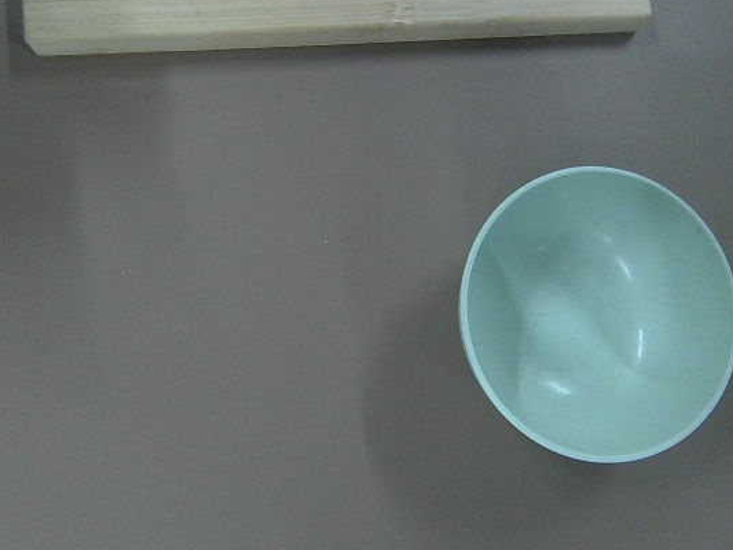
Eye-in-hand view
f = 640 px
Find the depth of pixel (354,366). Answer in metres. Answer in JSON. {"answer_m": 0.322}
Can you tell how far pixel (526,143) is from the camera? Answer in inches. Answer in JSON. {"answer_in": 13.8}
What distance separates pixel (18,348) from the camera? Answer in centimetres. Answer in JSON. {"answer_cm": 30.6}
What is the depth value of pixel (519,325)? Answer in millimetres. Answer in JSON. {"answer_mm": 332}
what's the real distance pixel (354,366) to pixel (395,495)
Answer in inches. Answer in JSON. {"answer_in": 2.6}
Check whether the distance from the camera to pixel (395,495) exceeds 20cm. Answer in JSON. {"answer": true}
